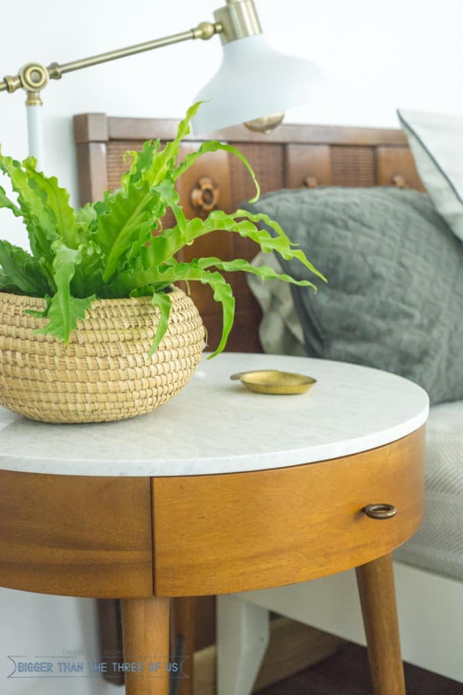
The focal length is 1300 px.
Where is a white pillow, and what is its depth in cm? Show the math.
Location: (277, 312)
Edges: (260, 252), (288, 353)
Span in the image = √((288 − 260)² + (353 − 252)²) = 105 px
Actual span ≈ 14.7 cm
Depth = focal length × actual span ÷ span in the image = 1300 × 14.7 ÷ 105 = 182.0 cm
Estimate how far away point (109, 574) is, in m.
1.203
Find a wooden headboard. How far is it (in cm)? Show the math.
Location: (235, 182)
Edges: (80, 189), (418, 177)
Span in the image = √((418 − 80)² + (189 − 177)²) = 338 px
Actual span ≈ 48.6 cm
Depth = focal length × actual span ÷ span in the image = 1300 × 48.6 ÷ 338 = 186.9 cm
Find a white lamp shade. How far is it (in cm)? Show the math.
Location: (254, 84)
Edges: (192, 121), (310, 62)
Span in the image = √((310 − 192)² + (121 − 62)²) = 132 px
Actual span ≈ 15.6 cm
Depth = focal length × actual span ÷ span in the image = 1300 × 15.6 ÷ 132 = 153.6 cm
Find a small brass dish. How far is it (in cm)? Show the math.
Location: (275, 381)
Edges: (230, 377), (315, 383)
Span in the image = √((315 − 230)² + (383 − 377)²) = 85 px
Actual span ≈ 9.5 cm
Depth = focal length × actual span ÷ span in the image = 1300 × 9.5 ÷ 85 = 145.3 cm
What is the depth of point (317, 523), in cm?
124.7
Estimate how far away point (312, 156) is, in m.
1.953
